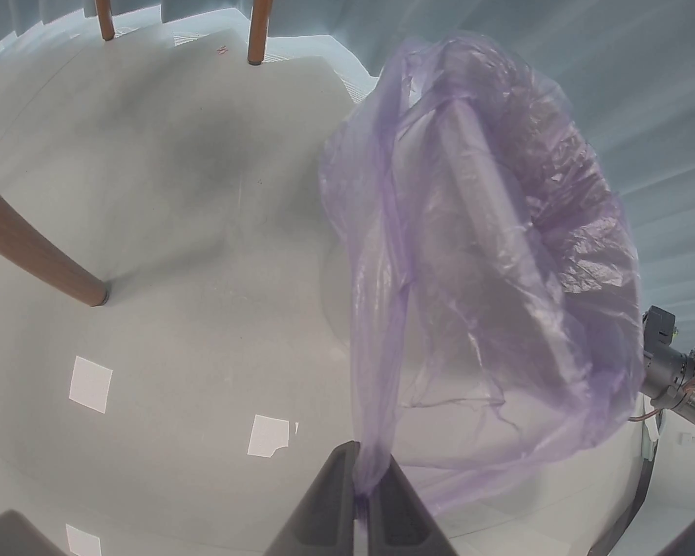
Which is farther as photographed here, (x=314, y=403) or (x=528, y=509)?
(x=528, y=509)

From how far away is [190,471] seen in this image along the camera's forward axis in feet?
0.598

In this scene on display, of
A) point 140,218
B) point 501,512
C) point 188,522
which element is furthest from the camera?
point 501,512

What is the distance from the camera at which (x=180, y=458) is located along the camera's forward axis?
0.602 feet

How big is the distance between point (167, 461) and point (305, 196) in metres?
0.341

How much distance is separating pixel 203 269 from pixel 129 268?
0.273ft

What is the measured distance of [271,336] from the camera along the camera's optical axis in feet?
0.845

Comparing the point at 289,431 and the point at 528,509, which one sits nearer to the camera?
the point at 289,431

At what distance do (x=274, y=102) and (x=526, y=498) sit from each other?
852mm

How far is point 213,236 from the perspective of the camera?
26.4cm

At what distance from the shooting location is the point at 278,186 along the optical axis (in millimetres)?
312

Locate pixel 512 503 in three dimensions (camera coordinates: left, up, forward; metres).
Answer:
(-0.312, -0.412, 0.299)

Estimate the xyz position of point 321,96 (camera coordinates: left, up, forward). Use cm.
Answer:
(4.7, 32.0, 39.8)

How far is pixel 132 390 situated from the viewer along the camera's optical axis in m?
0.186

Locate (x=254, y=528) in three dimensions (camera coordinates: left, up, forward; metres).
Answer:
(0.105, -0.265, 0.181)

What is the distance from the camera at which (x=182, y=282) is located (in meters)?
0.238

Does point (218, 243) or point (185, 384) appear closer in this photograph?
point (185, 384)

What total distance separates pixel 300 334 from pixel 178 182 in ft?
0.766

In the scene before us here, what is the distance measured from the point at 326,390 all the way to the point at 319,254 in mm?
159

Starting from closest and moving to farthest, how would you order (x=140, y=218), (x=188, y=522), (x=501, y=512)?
(x=188, y=522) → (x=140, y=218) → (x=501, y=512)

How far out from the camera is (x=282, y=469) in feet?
0.712

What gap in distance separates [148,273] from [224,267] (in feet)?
0.273

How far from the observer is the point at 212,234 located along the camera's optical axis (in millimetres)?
264
